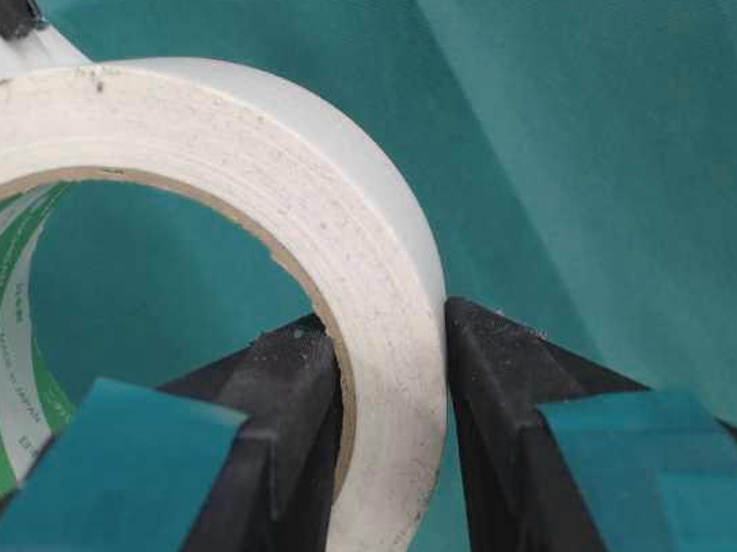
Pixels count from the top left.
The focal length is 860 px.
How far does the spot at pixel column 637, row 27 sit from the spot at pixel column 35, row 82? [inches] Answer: 9.4 inches
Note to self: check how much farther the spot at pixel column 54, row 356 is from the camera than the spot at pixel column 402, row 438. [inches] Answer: 8.2 inches
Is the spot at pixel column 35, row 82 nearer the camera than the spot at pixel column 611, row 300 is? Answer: Yes
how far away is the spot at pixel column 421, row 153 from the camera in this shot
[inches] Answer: 12.5 inches
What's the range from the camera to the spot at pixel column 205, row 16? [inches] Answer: 12.7 inches
